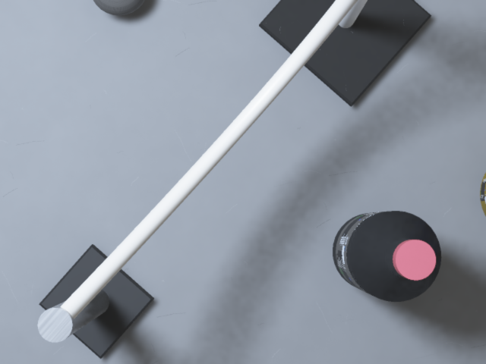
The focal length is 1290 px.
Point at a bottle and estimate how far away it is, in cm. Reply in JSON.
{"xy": [387, 255], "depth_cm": 100.6}
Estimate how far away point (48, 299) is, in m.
1.240
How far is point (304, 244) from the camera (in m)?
1.259
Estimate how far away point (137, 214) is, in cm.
125.8
